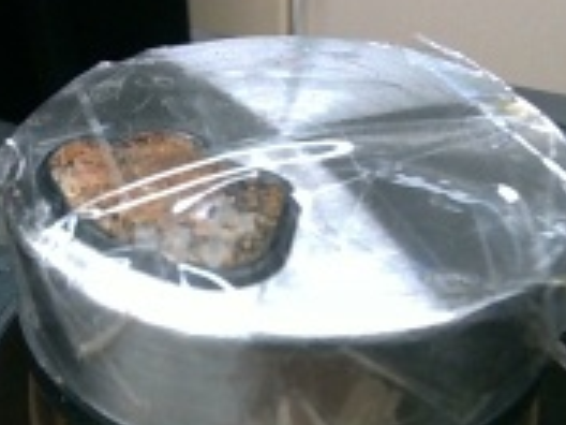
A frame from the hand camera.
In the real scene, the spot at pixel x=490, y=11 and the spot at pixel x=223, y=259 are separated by 162 centimeters, point to point.
